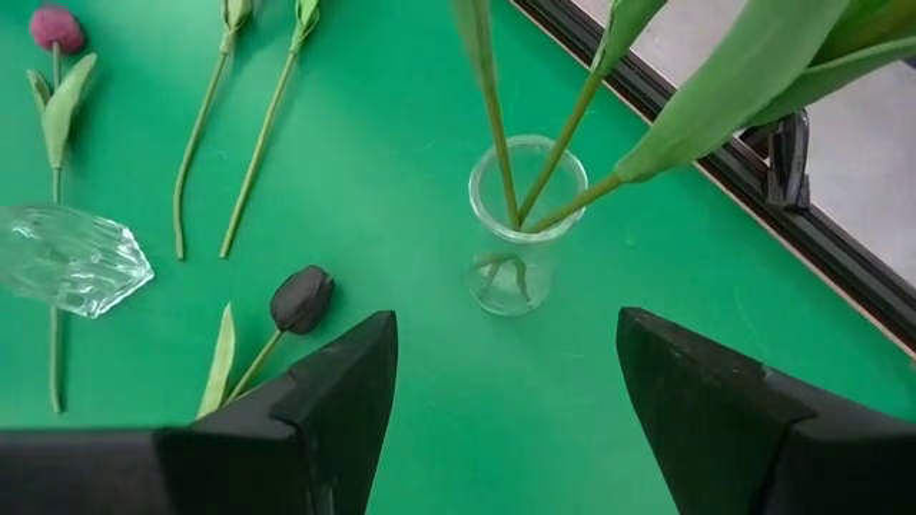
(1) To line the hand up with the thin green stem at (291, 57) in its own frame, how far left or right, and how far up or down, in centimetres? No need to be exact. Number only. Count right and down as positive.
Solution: [-15, -7]
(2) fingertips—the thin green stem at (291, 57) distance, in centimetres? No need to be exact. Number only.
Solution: 37
